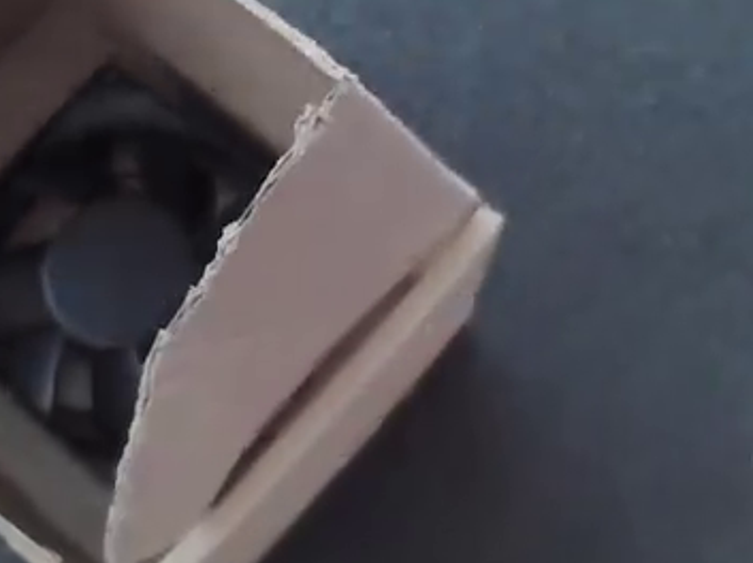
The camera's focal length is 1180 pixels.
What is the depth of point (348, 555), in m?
0.314
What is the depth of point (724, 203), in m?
0.351
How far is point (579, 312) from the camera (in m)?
0.339
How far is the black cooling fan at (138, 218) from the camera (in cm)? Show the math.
True size ≈ 10.1 cm
Endpoints: (3, 381), (223, 118)
Apparent size = √((223 − 3)² + (381 − 118)²) = 343 px
Distance from the camera = focal length × true size / apparent size = 1180 × 10.1 / 343 = 34.7 cm
